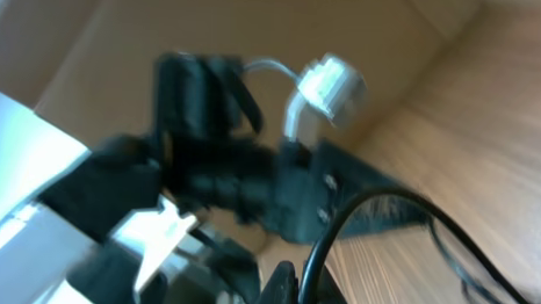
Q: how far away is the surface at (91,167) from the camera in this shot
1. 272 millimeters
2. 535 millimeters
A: 1.
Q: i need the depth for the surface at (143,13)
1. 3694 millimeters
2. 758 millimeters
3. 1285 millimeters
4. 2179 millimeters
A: 2.
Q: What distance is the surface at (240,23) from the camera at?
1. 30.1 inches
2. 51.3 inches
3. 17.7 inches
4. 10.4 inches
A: 1.
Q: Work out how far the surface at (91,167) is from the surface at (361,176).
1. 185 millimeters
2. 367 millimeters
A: 1.
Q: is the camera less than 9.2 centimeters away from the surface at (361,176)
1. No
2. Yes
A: 1.
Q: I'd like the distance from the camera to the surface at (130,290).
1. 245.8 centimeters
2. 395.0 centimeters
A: 1.
